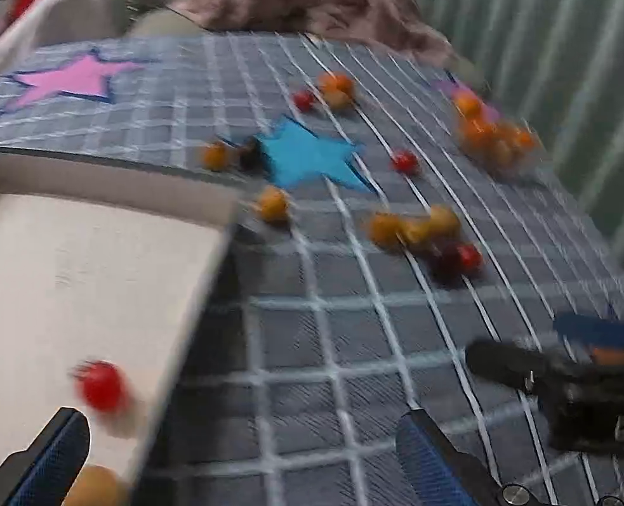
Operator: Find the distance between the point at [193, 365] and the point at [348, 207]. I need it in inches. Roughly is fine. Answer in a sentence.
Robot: The segment joining the point at [193, 365] and the point at [348, 207] has a length of 7 inches.
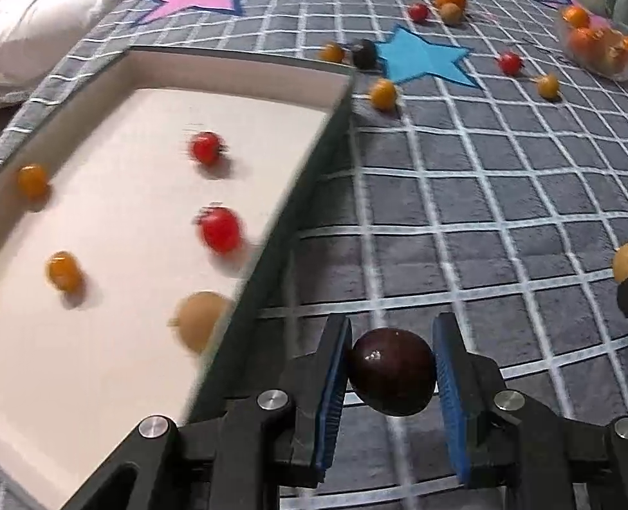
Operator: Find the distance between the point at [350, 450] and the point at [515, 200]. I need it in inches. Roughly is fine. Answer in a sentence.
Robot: The segment joining the point at [350, 450] and the point at [515, 200] has a length of 7 inches.
